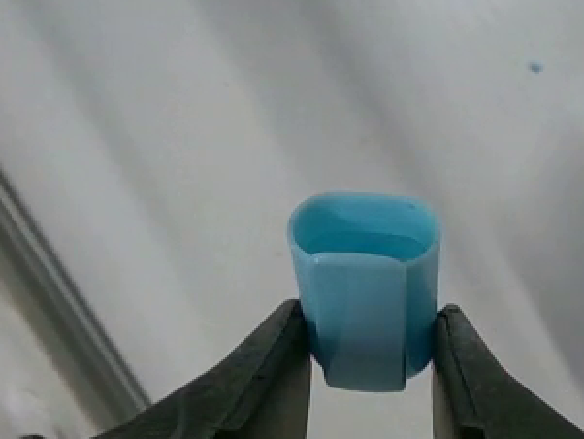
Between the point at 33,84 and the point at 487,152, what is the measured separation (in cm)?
19.9

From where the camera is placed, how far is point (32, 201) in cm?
36.0

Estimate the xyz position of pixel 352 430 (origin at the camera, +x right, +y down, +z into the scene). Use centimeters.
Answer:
(2.3, 7.8, 28.2)

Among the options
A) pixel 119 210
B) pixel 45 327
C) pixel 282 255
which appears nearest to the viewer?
pixel 282 255

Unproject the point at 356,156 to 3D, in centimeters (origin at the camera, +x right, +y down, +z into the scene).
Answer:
(1.9, -1.9, 22.4)

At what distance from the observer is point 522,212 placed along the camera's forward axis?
19.5cm

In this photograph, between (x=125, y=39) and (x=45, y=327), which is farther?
(x=45, y=327)

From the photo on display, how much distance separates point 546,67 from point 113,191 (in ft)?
0.630

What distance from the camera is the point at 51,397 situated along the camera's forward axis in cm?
42.6

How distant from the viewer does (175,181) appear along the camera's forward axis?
0.937 feet

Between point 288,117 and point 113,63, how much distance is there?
0.257ft

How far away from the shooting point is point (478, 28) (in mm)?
182

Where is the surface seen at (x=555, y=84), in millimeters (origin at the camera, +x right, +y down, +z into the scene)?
(63, -32, 174)

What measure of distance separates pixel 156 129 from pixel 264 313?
0.077 m

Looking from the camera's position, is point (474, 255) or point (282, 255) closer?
point (474, 255)

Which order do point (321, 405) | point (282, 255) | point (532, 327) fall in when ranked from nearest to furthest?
point (532, 327) → point (282, 255) → point (321, 405)

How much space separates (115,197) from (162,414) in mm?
230

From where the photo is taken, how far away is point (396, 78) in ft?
0.668

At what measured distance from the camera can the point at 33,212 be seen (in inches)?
14.37

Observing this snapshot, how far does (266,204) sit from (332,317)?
0.446 ft

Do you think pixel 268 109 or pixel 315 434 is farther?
pixel 315 434

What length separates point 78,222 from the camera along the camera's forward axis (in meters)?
0.342

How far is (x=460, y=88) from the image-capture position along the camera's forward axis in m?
0.192
